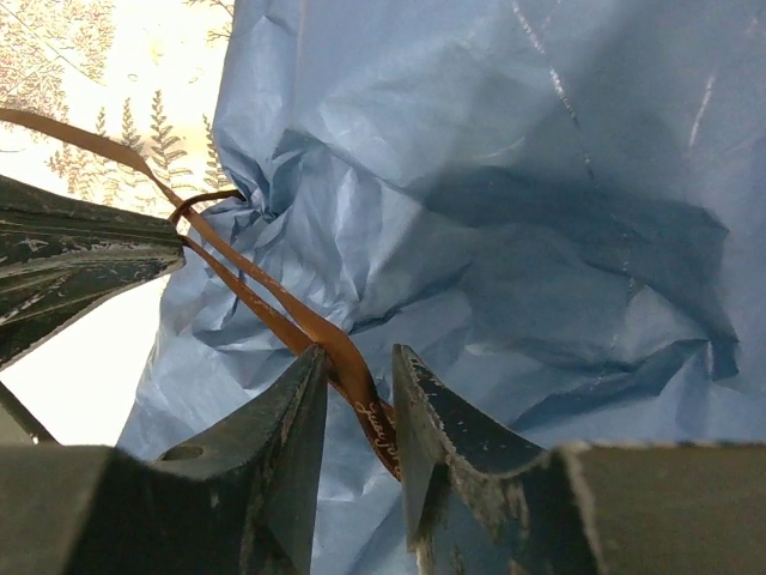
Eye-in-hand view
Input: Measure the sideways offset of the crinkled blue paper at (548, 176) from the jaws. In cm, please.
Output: Roughly 4 centimetres to the right for the crinkled blue paper at (548, 176).
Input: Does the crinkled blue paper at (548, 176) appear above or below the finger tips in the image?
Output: In the image, the crinkled blue paper at (548, 176) is above the finger tips.
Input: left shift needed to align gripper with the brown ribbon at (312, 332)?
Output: Yes
